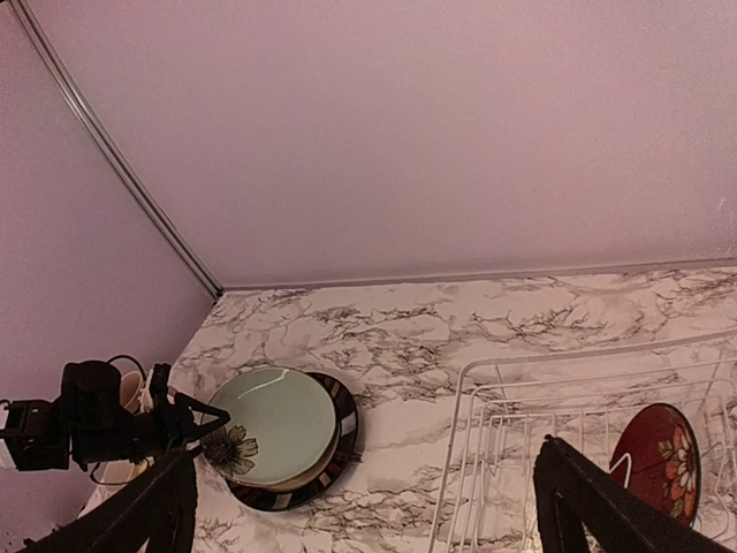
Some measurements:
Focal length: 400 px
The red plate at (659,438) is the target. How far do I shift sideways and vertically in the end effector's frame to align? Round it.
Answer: 24 centimetres right, then 13 centimetres down
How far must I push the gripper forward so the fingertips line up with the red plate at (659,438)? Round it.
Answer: Approximately 9 centimetres
